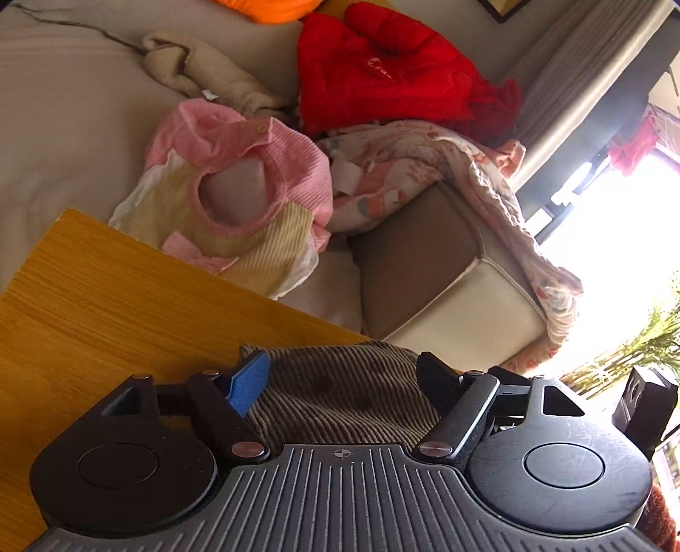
> Looking at this photo, is point (x=248, y=202) farther from the camera than point (x=338, y=99)? Reply YES or NO.
NO
> Need depth of point (x=508, y=119) from the camera. [inches]
Estimated at 26.1 in.
> Point to a pink garment.
(x=238, y=204)
> Is it the case that point (x=417, y=516) is closer to the camera than the tabletop at (x=106, y=306)? Reply YES or NO.
YES
